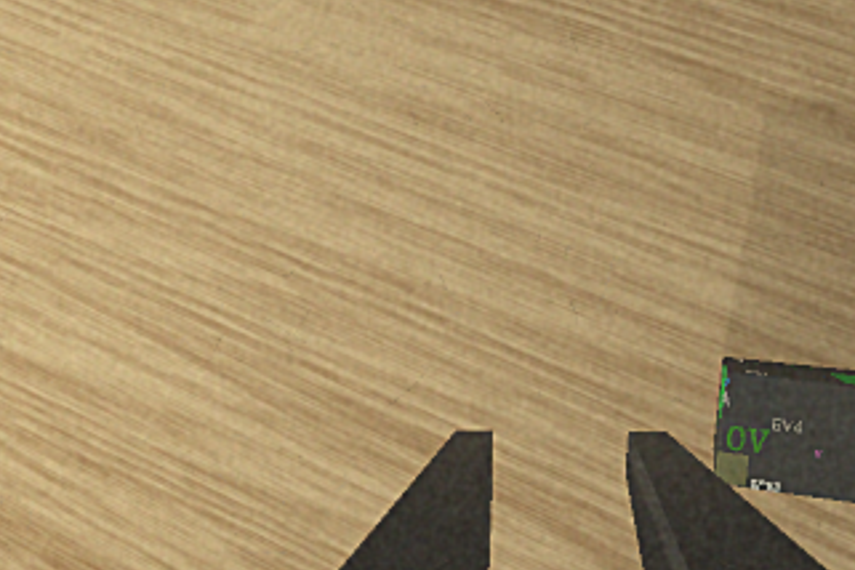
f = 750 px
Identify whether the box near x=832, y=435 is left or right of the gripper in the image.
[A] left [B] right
[B] right
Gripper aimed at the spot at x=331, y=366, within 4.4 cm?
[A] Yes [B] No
[B] No
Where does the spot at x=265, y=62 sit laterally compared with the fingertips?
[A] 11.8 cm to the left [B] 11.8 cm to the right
[A] 11.8 cm to the left
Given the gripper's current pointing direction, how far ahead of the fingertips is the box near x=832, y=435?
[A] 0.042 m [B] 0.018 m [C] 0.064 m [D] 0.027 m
[C] 0.064 m
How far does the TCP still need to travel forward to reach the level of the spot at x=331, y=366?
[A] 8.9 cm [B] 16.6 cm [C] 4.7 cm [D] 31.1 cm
[B] 16.6 cm
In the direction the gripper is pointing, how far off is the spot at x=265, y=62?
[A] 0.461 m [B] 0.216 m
[B] 0.216 m
